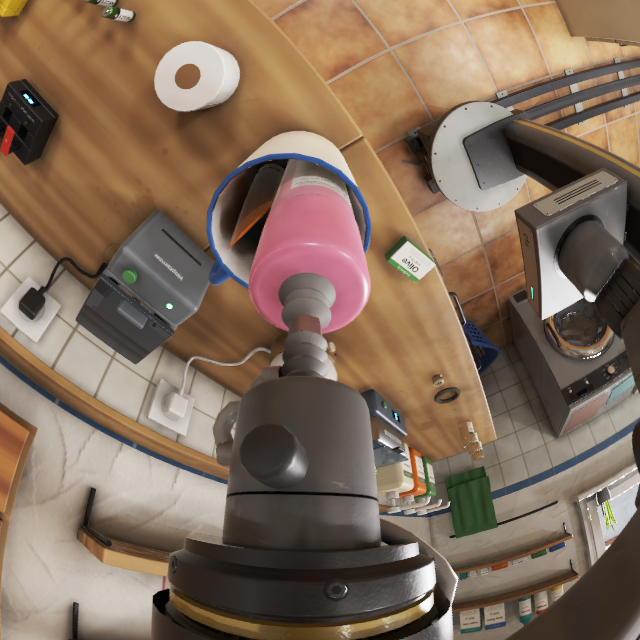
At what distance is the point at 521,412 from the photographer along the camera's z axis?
1557 mm

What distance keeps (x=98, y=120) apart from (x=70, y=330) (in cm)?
32.3

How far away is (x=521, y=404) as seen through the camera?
5.212 feet

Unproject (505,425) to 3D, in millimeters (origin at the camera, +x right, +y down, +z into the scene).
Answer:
(1270, 722, 1583)

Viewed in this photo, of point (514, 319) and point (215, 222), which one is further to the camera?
point (514, 319)

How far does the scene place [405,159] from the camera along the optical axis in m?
1.038

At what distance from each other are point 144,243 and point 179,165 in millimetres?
103

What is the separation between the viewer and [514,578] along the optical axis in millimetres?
902

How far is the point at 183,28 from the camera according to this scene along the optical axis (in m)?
0.161

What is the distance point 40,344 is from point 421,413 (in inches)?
33.61

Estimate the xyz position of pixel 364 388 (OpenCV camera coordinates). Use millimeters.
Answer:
(98, 151, 614)

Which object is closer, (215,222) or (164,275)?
(215,222)

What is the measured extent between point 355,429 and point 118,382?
1.592ft

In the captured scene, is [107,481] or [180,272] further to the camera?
[107,481]

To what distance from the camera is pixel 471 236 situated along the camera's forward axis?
1.288 meters

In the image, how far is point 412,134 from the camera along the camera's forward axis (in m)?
0.948

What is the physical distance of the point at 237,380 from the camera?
589mm

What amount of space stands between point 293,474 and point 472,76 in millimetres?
1373

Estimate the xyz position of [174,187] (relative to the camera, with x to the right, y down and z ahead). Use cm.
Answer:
(-18.1, -16.4, 29.8)

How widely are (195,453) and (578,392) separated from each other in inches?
62.28

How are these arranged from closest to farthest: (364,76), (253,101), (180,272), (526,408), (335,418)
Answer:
1. (335,418)
2. (253,101)
3. (180,272)
4. (364,76)
5. (526,408)

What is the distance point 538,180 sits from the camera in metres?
0.676

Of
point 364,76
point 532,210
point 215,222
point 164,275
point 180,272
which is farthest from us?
point 364,76
